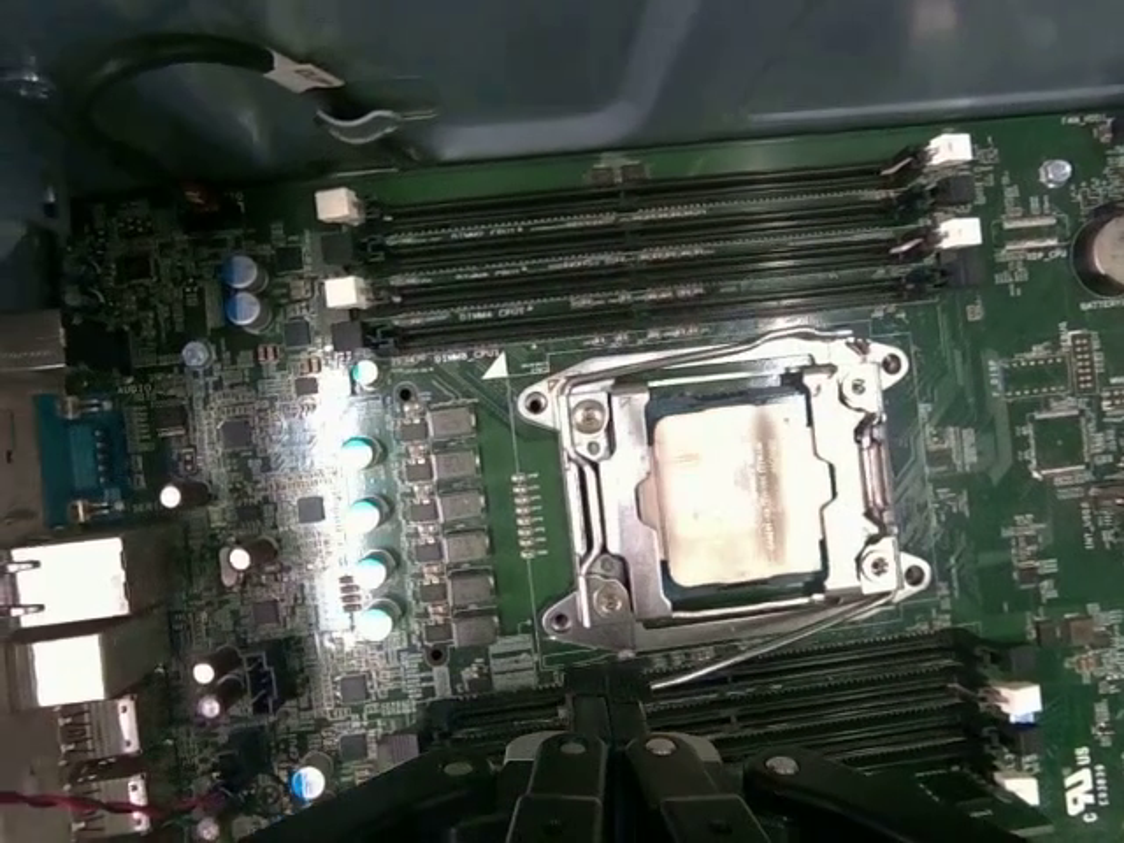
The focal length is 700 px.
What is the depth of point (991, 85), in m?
0.172
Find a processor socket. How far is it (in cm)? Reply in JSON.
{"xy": [727, 466], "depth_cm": 17.4}
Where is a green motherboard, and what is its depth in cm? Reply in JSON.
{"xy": [353, 429], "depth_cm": 17.7}
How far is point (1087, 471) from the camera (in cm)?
18.9
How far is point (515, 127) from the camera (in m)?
0.173
